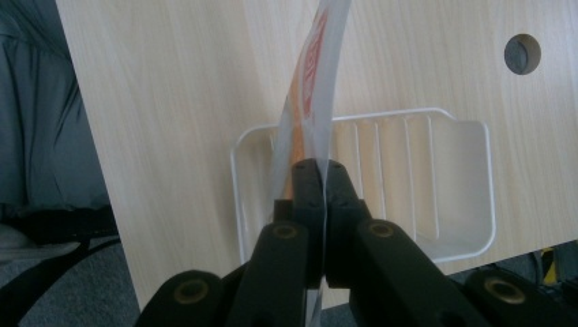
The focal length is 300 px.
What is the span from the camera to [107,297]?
971 millimetres

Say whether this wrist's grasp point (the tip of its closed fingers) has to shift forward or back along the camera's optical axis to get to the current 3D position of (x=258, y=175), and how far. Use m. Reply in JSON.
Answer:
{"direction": "forward", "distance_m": 0.227}

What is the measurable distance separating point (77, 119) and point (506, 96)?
0.55m

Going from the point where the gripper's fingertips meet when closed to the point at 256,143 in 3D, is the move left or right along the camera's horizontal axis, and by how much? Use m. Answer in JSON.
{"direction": "left", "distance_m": 0.045}

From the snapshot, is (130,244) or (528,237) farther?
(528,237)

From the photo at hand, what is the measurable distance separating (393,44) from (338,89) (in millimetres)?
85

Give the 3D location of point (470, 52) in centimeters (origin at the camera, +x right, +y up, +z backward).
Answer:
(22.4, 13.6, -36.0)

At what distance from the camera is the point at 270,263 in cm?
6.2

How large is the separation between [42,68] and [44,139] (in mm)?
90

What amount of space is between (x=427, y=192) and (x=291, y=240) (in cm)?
29.2

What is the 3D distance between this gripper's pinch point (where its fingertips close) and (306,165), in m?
0.007

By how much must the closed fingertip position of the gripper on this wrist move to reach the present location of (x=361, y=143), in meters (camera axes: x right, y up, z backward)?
(0.077, 0.029, -0.232)

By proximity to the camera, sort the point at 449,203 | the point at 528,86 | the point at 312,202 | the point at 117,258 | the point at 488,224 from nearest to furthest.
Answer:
the point at 312,202 < the point at 488,224 < the point at 449,203 < the point at 528,86 < the point at 117,258

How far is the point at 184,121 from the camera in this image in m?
0.33

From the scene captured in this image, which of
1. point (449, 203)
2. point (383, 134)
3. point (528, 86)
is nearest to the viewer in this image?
point (449, 203)

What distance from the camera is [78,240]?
513 mm

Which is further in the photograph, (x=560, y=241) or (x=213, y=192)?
(x=560, y=241)

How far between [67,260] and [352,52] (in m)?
0.59

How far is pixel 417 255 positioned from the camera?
6.4 cm

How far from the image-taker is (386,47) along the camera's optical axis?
34.8 cm

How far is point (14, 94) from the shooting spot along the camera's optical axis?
34.7cm

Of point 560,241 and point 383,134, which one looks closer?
point 383,134

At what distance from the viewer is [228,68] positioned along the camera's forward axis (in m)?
0.33

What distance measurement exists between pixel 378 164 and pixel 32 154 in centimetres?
43.2

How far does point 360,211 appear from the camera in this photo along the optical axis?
81 mm

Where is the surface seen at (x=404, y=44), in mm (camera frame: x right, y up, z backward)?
(138, 142, -350)

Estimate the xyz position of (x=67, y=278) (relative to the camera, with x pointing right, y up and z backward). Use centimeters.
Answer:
(-72.6, -37.9, -96.6)
